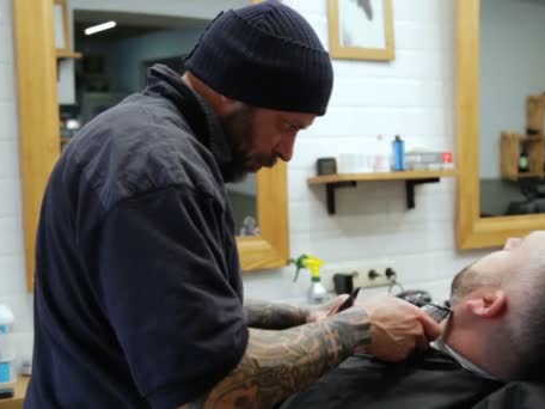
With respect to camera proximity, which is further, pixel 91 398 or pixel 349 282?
pixel 349 282

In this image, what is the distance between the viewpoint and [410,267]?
286 cm

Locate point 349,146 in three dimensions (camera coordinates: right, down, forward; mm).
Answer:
(299, -225, 2702)

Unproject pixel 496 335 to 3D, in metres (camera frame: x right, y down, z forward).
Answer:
(0.47, 0.28, 1.48)

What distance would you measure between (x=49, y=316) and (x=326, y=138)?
5.32 ft

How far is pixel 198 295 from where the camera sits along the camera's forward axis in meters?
1.02

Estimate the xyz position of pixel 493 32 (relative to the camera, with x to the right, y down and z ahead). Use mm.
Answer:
(977, -760, 3100)

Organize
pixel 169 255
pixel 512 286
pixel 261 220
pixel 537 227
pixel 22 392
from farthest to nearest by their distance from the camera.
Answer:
pixel 537 227, pixel 261 220, pixel 22 392, pixel 512 286, pixel 169 255

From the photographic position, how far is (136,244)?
101cm

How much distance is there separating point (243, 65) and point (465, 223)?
6.24 feet

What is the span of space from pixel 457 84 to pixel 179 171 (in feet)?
6.98

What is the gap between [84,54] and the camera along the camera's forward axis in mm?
2225

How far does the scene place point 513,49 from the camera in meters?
3.16

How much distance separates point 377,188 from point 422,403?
144 centimetres

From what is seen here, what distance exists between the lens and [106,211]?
1.03 metres

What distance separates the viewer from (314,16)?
8.58 ft

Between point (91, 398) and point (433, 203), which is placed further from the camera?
point (433, 203)

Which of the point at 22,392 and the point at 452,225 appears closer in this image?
the point at 22,392

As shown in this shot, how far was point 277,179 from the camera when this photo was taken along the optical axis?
2.54 metres

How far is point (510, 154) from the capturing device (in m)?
3.13

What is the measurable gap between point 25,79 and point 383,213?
4.74ft

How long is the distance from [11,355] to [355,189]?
1392 millimetres

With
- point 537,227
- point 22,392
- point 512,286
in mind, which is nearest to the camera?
point 512,286
